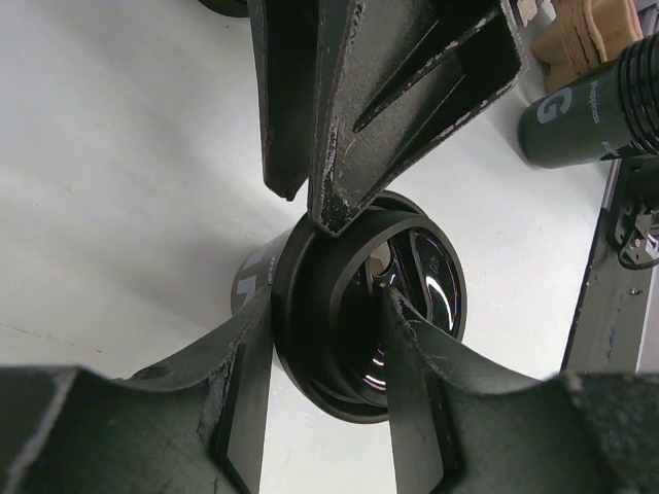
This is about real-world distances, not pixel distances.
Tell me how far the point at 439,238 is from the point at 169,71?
6.94 inches

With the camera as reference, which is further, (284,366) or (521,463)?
(284,366)

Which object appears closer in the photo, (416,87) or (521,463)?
(521,463)

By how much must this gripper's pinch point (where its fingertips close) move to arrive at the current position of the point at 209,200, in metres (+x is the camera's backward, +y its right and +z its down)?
(-0.081, -0.069, -0.046)

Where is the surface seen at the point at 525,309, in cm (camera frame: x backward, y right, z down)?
(-35.8, 17.2, 5.3)

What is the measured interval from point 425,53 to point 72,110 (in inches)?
6.95

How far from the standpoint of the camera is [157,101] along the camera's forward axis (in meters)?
0.220

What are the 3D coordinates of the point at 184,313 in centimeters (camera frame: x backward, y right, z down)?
(-21.7, -8.0, 3.4)

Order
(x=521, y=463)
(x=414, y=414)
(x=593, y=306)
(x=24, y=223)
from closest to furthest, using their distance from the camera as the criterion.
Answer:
(x=521, y=463)
(x=414, y=414)
(x=24, y=223)
(x=593, y=306)

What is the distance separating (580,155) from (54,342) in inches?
15.47

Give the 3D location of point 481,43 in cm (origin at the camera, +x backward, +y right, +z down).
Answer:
(-12.5, 4.6, -6.5)

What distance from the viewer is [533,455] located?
0.040 metres

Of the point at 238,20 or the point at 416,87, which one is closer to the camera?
the point at 416,87

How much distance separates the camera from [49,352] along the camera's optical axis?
0.609 ft

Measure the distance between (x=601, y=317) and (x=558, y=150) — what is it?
0.192 meters

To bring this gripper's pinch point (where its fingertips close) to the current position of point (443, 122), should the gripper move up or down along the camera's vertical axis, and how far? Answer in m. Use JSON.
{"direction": "up", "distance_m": 0.059}

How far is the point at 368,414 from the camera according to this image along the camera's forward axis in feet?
0.486

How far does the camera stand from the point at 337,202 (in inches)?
5.18

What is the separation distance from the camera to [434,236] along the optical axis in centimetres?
16.2

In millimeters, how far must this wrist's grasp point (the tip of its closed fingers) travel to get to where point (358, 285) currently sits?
14

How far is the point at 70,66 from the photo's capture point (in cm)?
20.0

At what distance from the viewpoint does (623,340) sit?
435 millimetres

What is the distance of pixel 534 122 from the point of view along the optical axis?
0.359 metres

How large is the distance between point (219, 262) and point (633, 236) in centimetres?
46.0

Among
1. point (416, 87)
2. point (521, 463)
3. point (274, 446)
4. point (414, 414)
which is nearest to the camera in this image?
point (521, 463)

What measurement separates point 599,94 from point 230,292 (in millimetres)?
308

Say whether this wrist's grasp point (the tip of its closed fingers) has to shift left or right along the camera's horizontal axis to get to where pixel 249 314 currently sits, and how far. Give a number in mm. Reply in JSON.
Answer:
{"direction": "left", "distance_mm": 22}
